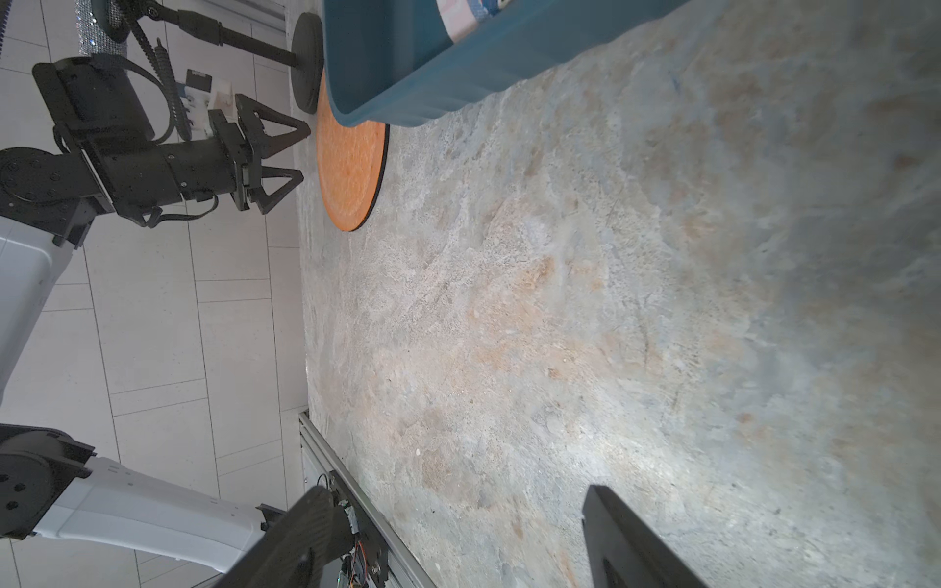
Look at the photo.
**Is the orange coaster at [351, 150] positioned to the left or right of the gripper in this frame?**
Left!

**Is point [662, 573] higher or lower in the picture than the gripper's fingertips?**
In the picture, point [662, 573] appears lower than the gripper's fingertips.

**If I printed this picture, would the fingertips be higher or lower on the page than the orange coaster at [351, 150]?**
The fingertips are lower in the picture.

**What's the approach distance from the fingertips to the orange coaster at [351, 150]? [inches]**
14.9 inches more.

